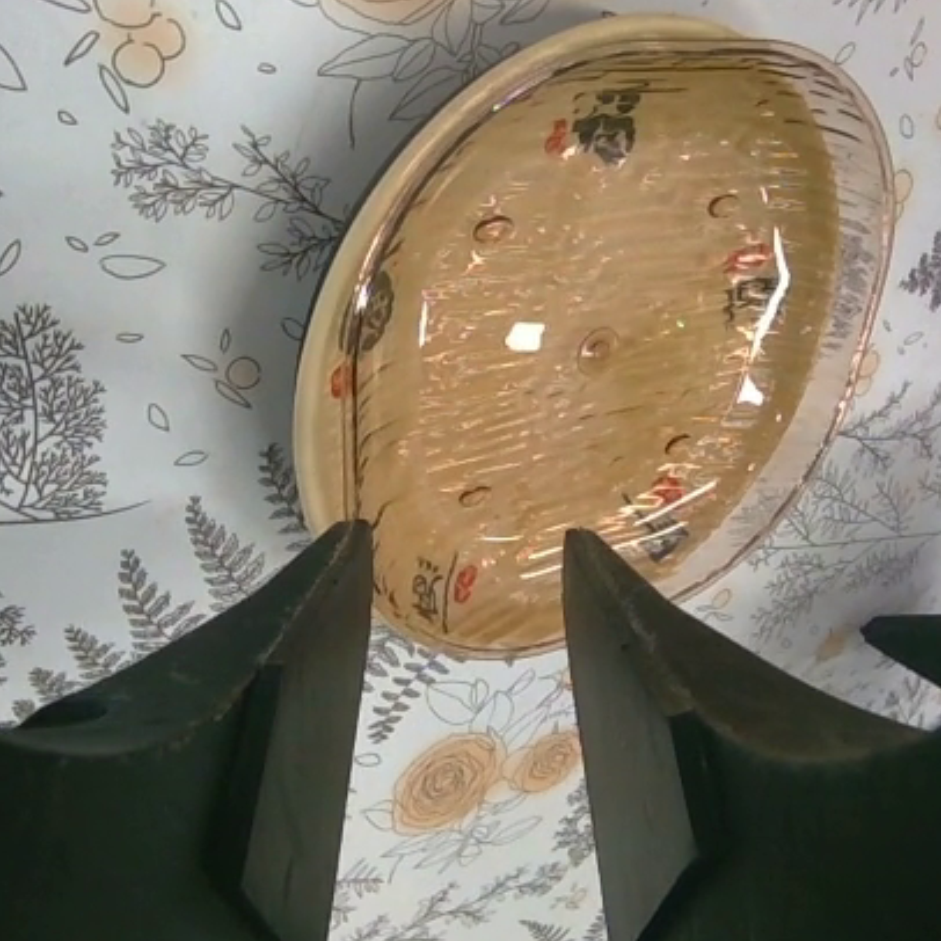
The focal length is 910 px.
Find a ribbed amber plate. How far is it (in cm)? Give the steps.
Location: (592, 318)
Edge pixels: (493, 655), (678, 18)
Span in the image = √((678 − 493)² + (655 − 18)²) = 663 px
Physical span ≈ 15.0 cm
Distance from the camera = focal length × physical span / span in the image = 910 × 15.0 / 663 = 20.6 cm
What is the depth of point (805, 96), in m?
0.20
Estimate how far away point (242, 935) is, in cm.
7.3
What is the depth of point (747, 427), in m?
0.25
